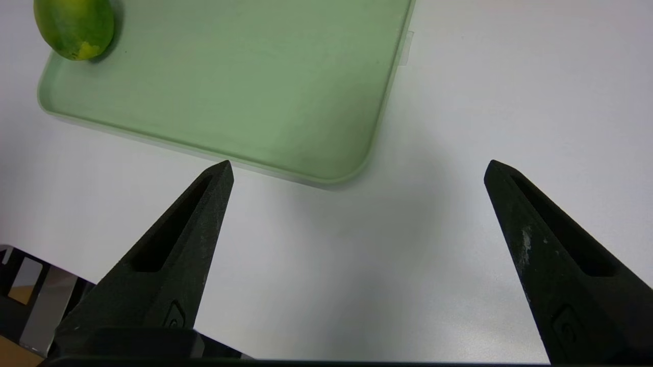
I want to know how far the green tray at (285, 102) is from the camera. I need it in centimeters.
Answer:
roughly 28.4 cm
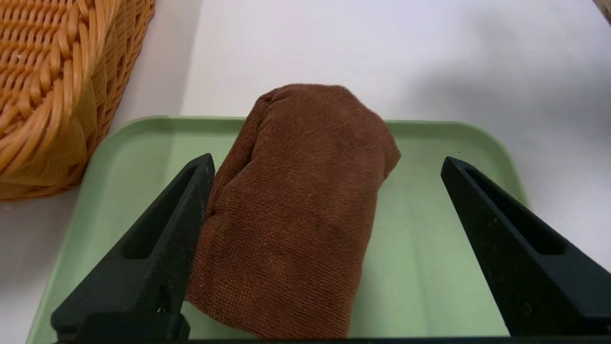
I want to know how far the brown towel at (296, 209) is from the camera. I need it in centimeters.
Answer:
roughly 12.5 cm
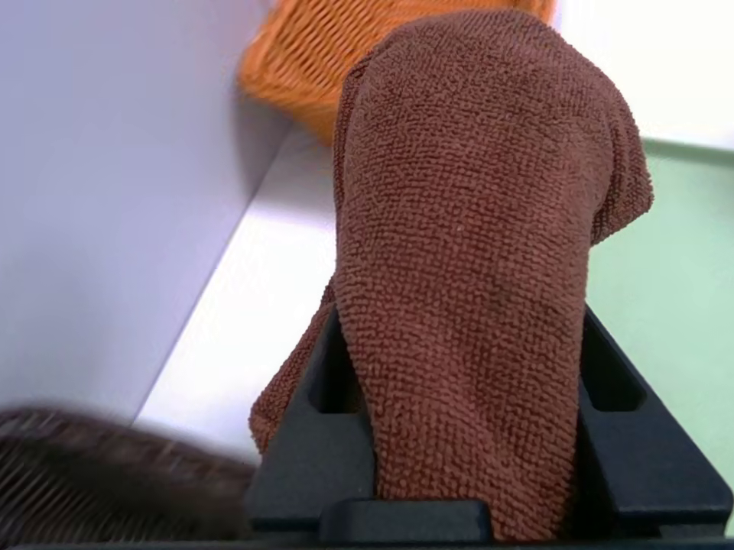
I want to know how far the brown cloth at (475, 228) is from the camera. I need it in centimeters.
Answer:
roughly 7.7 cm
